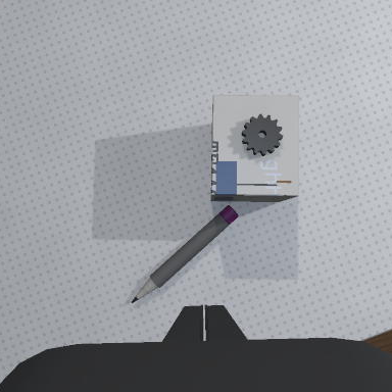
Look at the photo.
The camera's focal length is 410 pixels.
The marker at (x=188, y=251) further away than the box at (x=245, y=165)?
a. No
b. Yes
b

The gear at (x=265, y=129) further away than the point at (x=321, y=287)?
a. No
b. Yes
a

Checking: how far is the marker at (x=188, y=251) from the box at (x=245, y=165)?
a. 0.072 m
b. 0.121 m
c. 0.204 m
b

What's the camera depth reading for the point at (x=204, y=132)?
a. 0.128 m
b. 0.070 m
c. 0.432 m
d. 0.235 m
c

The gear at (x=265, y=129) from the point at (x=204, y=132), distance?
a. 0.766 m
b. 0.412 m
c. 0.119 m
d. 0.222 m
c

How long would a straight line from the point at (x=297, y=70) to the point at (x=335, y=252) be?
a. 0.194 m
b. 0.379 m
a

